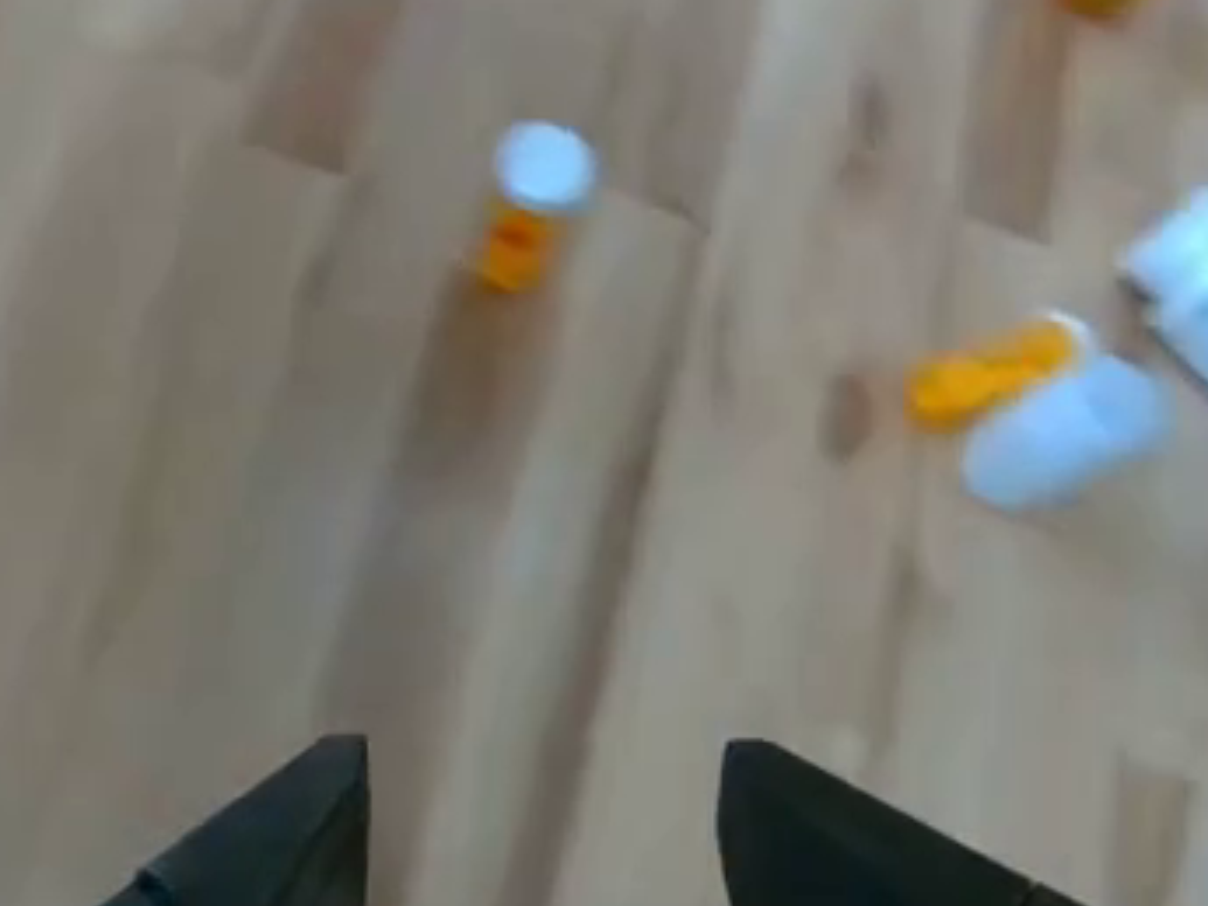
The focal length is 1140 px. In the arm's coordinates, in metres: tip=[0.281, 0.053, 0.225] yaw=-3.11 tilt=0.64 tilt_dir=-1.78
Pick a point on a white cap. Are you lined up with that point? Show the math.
White cap: at (544, 162)
Spot straight below the gripper: (362, 871)
Offset right in the image ~ 0.043 m
Offset up in the image ~ 0.202 m
Image right, in the arm's axes = (cos(yaw), sin(yaw)) = (cos(-3.11), sin(-3.11)) = (-1.000, -0.032)
Image up, in the arm's axes = (-sin(yaw), cos(yaw)) = (0.032, -1.000)
Move = offset right * image right + offset up * image up = 0.043 * (-1.000, -0.032) + 0.202 * (0.032, -1.000) = (-0.037, -0.203) m
Goal = tip + move = (0.281, 0.053) + (-0.037, -0.203) = (0.244, -0.150) m
Length of the move = sqrt((-0.037)**2 + (-0.203)**2) = 0.206 m
Lined up (within 0.02 m)? 0.206 >= 0.02, so no
